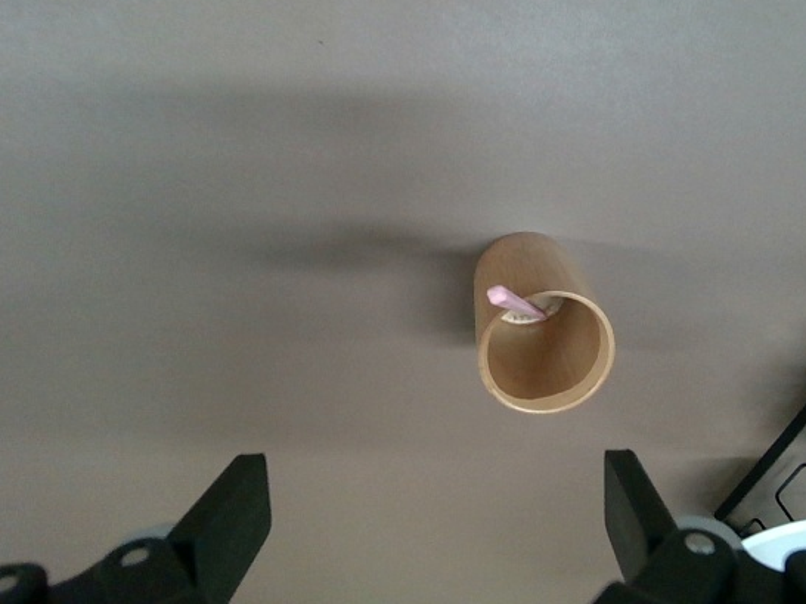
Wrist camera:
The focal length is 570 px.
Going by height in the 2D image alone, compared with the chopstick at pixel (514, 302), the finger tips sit lower.
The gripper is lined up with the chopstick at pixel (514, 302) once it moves 0.034 meters to the right and 0.013 meters up.
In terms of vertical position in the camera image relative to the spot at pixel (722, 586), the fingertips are further up.
